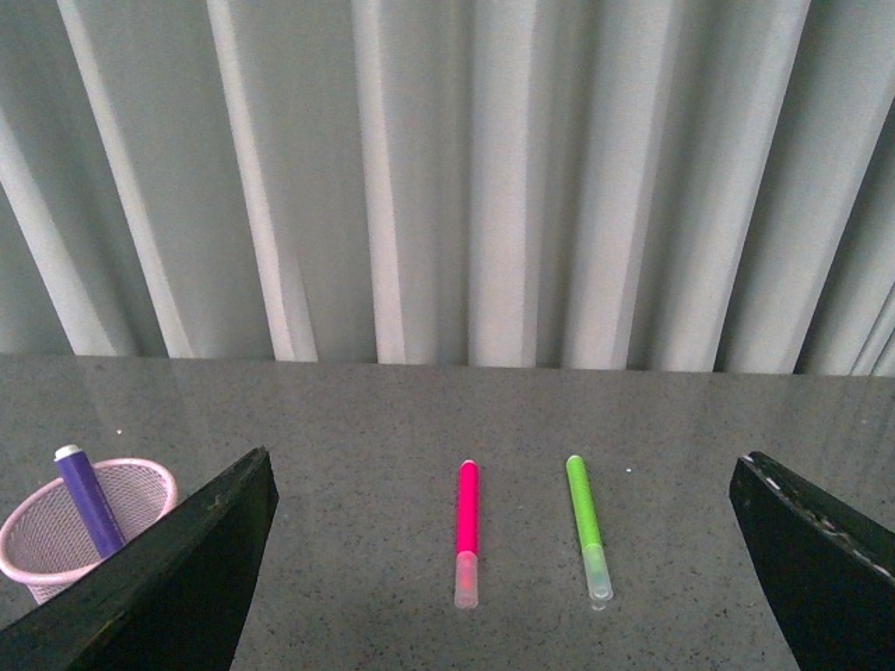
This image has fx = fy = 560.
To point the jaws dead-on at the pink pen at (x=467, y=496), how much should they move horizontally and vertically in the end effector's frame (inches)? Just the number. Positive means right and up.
(0.3, -10.2)

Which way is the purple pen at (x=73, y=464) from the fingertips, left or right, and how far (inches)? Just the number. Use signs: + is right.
-9.4

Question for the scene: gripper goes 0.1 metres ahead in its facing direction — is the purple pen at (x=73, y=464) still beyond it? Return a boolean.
true

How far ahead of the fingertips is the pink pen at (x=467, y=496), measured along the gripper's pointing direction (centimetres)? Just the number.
24.7

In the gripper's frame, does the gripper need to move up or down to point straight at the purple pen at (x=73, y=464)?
down

